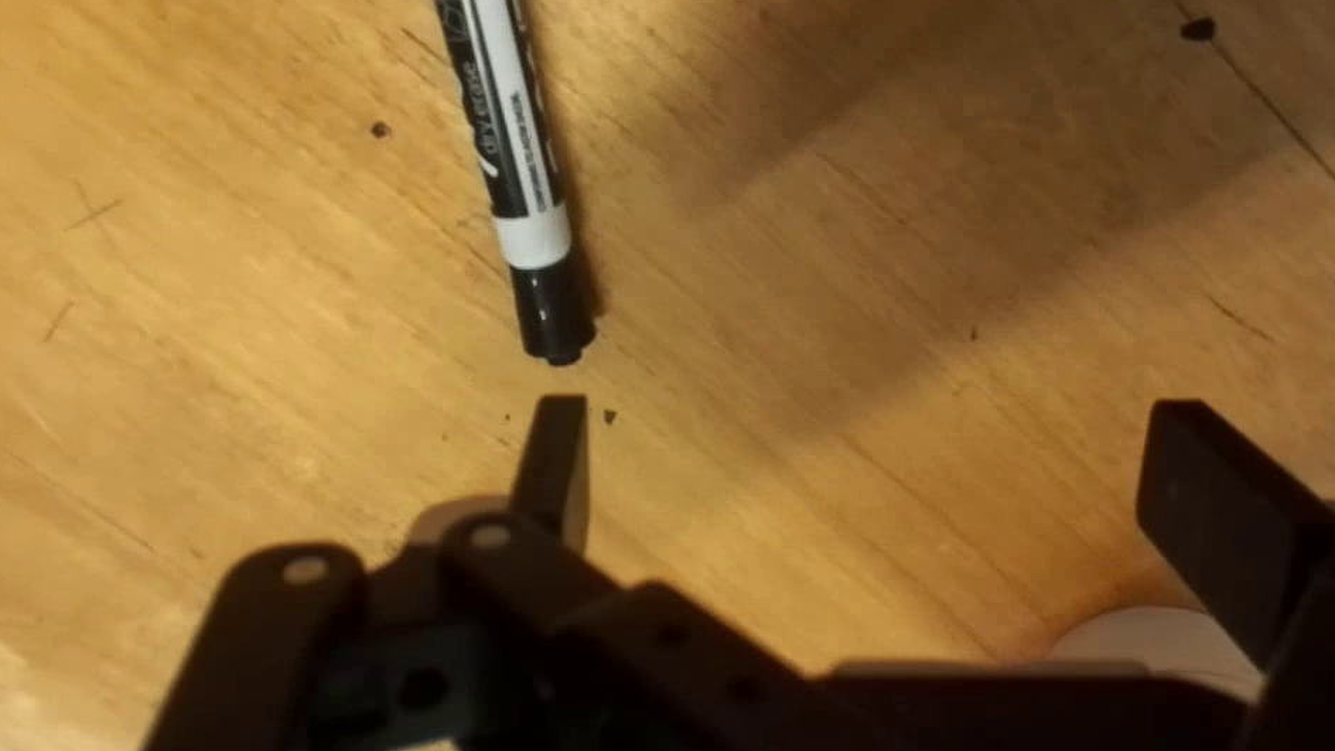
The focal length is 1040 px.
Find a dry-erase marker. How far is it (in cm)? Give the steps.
Pixel: (494, 58)
Endpoints: (463, 107), (541, 88)
Size in pixels = sqrt((541 - 463)^2 + (107 - 88)^2) = 80 px
True size: about 1.7 cm
Distance from the camera = focal length * true size / size in pixels = 1040 * 1.7 / 80 = 22.1 cm
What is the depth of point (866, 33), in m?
0.221
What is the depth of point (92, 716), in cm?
36.2
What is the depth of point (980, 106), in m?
0.225
